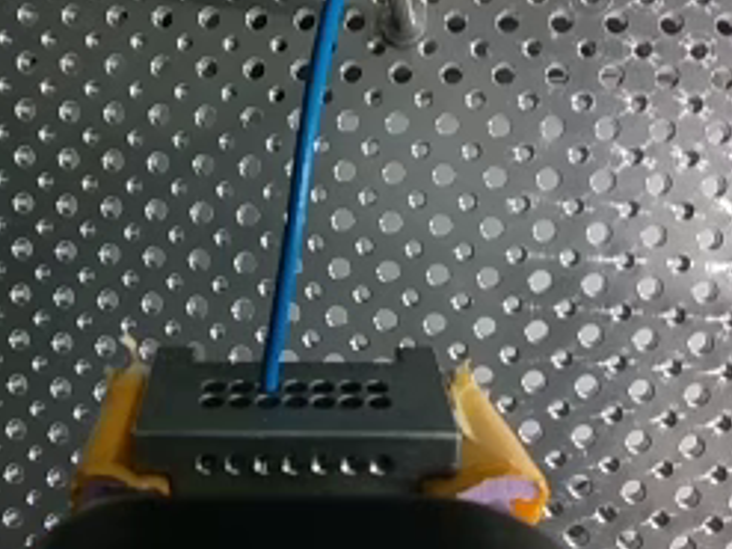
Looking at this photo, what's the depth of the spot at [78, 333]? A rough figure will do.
approximately 38 centimeters
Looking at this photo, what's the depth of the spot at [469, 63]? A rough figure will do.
approximately 36 centimeters
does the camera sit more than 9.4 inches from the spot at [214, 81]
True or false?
true
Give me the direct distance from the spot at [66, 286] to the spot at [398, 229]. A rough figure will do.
approximately 15 centimeters
